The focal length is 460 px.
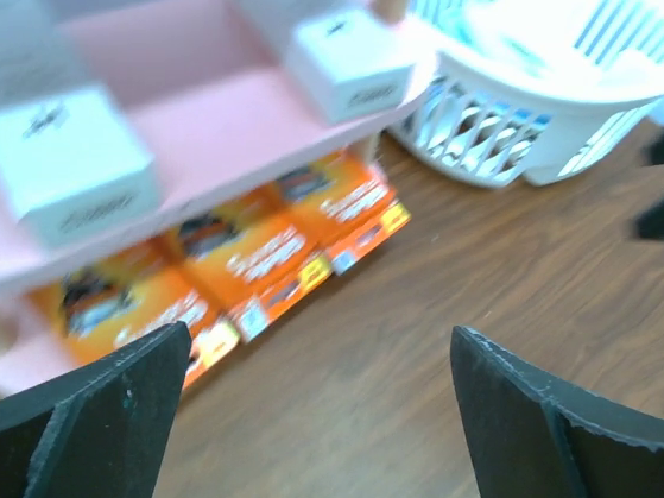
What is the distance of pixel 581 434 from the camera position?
0.226 feet

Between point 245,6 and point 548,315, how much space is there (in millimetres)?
387

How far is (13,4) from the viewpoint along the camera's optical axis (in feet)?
0.857

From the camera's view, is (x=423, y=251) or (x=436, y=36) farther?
(x=423, y=251)

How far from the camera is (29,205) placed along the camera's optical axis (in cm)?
19.0

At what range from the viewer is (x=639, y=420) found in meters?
0.075

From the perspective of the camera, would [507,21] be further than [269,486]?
Yes

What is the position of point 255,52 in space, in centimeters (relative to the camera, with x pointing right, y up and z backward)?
(-5.2, 13.3, -31.9)

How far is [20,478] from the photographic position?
0.234 ft

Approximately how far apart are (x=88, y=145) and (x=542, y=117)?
1.331 ft

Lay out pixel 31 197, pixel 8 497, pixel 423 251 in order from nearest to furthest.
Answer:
pixel 8 497 → pixel 31 197 → pixel 423 251

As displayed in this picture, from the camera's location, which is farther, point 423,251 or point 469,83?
point 423,251

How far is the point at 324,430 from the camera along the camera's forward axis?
1.214 ft

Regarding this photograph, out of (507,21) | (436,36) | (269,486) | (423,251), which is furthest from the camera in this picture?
(507,21)

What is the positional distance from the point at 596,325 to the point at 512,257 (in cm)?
10.7

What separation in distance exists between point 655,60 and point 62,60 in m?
0.663

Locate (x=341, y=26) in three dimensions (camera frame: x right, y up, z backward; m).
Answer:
(0.006, 0.137, -0.288)

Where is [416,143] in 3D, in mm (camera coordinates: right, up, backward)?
(98, 123, -539)

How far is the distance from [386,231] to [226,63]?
0.210m

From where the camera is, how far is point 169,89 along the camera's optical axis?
287 millimetres

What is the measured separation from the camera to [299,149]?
0.890ft

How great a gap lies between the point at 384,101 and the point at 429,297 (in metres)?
0.224

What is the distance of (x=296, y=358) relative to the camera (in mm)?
402
